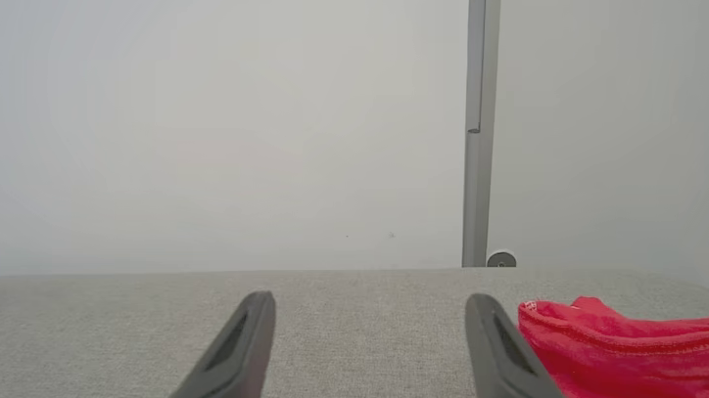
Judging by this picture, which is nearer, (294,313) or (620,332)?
(620,332)

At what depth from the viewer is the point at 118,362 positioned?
34.6cm

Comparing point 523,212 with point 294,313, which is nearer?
point 294,313

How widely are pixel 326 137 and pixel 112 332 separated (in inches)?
14.20

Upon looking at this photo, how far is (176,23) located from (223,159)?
0.18 m

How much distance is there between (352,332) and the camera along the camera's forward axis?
36.6 cm

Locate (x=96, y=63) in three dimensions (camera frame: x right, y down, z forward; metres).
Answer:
(-0.337, -0.177, 0.641)

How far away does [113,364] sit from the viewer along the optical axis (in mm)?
344

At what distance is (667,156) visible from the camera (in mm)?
668

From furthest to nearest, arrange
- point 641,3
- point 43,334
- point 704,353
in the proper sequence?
1. point 641,3
2. point 43,334
3. point 704,353

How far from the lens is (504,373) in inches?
3.25

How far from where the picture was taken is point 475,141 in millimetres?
661

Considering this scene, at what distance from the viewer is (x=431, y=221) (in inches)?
26.66

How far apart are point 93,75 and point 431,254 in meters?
0.52

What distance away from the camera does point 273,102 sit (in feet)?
2.10

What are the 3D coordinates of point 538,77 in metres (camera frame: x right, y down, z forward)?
(0.242, -0.159, 0.641)

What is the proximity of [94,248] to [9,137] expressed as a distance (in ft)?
0.64

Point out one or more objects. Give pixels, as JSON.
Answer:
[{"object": "rolled red hem", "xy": [620, 326]}]
